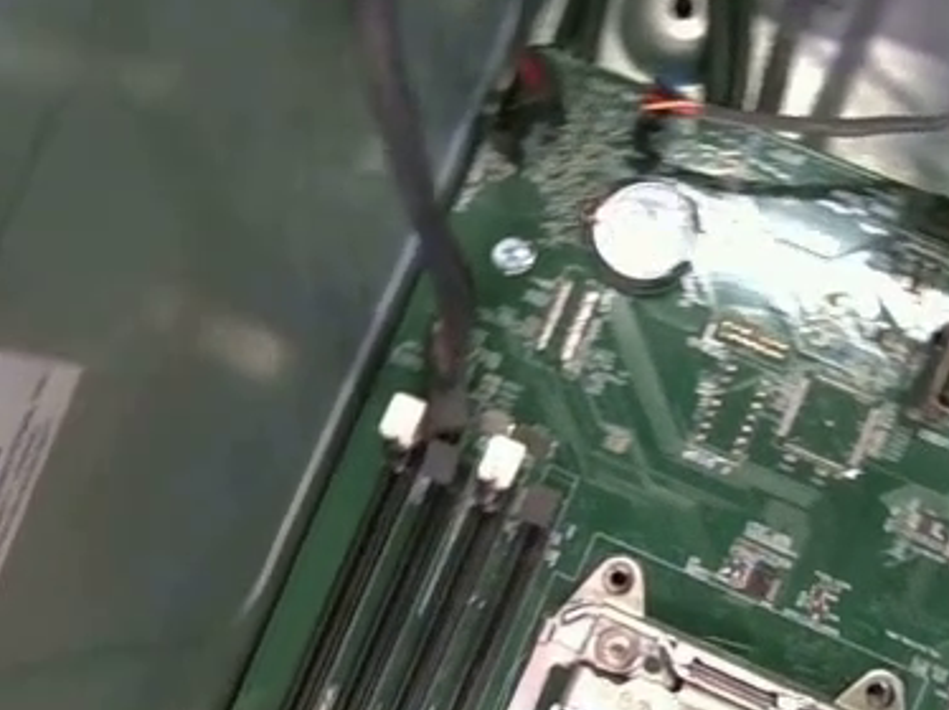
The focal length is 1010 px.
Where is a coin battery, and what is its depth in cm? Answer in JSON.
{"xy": [638, 226], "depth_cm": 20.0}
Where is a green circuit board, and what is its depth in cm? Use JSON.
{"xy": [843, 422], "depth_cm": 20.0}
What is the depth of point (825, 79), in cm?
21.9
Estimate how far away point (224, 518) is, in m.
0.172
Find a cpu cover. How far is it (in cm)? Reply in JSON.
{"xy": [709, 688], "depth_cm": 19.5}
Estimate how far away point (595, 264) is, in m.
0.206
